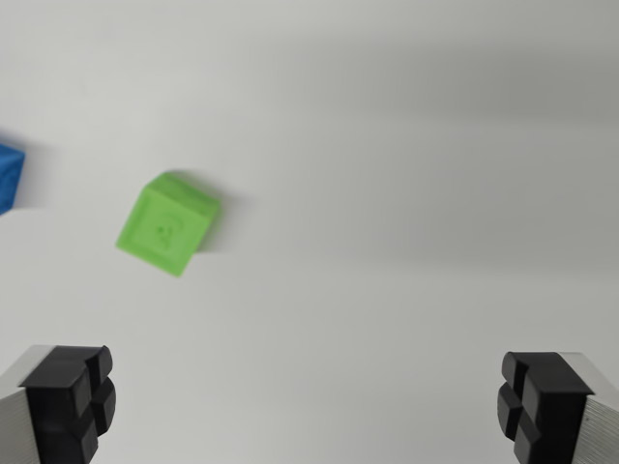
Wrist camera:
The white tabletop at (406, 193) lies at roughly 423 millimeters from the camera.
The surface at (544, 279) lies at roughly 453 millimeters from the camera.
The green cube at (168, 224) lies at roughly 374 millimeters from the camera.
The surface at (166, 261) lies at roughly 382 millimeters from the camera.
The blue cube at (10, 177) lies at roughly 393 millimeters from the camera.
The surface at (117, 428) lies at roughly 494 millimeters from the camera.
